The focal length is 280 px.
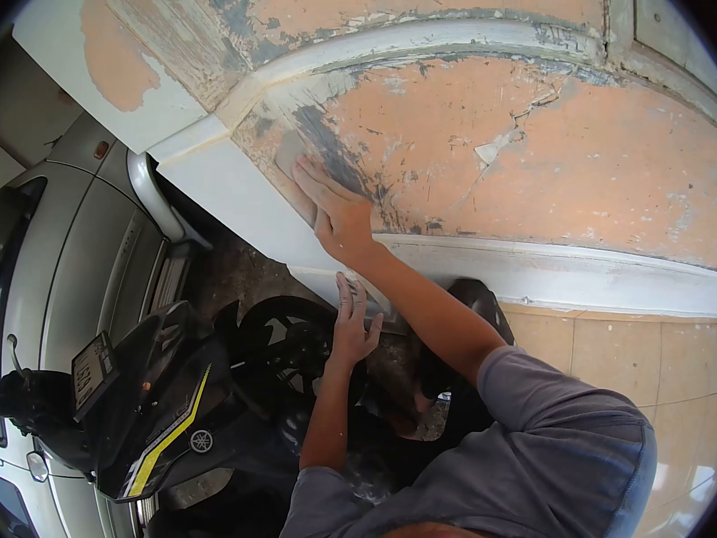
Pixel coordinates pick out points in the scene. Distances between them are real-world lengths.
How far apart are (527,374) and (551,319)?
526 millimetres

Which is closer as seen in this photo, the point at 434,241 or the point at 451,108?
the point at 451,108

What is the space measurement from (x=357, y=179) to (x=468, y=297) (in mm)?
327

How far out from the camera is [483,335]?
1.088 feet

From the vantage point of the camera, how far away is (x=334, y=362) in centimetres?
48.4

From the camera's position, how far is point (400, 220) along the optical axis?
1.389 ft

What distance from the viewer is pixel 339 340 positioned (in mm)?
496

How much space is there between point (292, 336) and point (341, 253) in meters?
0.568

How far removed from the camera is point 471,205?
34.5cm

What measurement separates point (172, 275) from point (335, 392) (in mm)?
993

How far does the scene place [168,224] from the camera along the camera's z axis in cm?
96.2

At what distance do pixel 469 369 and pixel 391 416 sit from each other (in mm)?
601

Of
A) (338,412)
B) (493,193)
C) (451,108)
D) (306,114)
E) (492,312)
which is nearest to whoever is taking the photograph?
(451,108)

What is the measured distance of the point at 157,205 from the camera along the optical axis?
890 mm

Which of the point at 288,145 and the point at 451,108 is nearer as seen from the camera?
the point at 451,108

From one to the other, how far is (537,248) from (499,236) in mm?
80

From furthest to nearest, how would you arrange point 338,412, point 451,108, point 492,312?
point 492,312
point 338,412
point 451,108

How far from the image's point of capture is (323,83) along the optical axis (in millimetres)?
219

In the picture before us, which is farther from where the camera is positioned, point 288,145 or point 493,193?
point 493,193

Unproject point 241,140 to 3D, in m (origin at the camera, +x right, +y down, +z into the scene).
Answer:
(-0.105, -0.118, 0.217)

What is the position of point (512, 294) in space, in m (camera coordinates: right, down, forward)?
(0.363, 0.058, 0.579)

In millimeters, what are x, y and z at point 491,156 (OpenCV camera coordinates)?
(144, -122, 257)

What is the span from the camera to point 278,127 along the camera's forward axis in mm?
259
